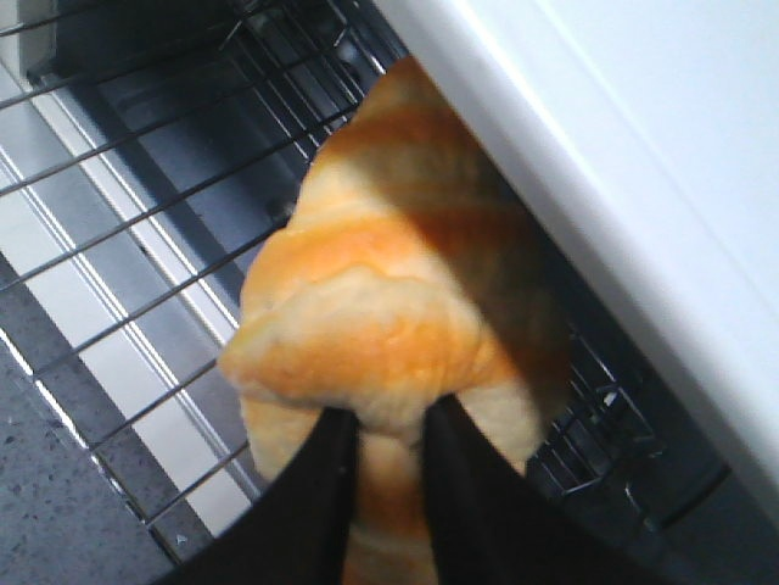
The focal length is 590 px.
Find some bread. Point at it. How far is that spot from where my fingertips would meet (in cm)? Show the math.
Where the fingertips would meet: pixel (397, 441), depth ≈ 11.7 cm
Bread: pixel (398, 295), depth ≈ 10.2 cm
Forward = object depth - fingertip depth = 10.2 - 11.7 = -1.5 cm
Right of the fingertips ≈ 0.0 cm
Down from the fingertips ≈ -2.9 cm
Straight-line distance = √(forward² + right² + down²) = √((-1.5)² + 0.0² + (-2.9)²) = 3.3 cm
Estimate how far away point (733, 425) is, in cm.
8.6
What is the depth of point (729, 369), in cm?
8.5
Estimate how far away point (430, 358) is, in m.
0.101
